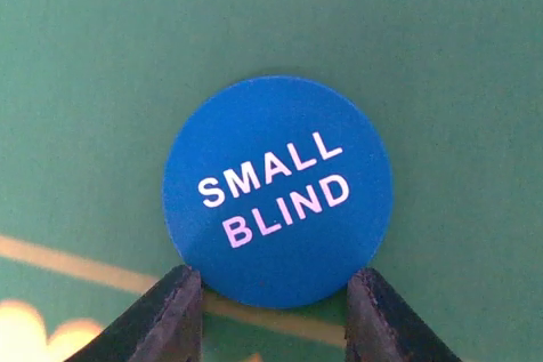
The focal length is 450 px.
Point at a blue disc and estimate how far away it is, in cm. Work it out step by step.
Position in the image: (277, 184)
Edges: (196, 268), (360, 112)
Span in pixels = √((360 - 196)² + (268 - 112)²) = 226 px
Physical span ≈ 4.6 cm
Depth = focal length · physical span / span in pixels = 450 · 4.6 / 226 = 9.2 cm
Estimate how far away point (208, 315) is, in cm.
9.5
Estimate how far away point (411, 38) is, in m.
0.097
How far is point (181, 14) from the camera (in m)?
0.098
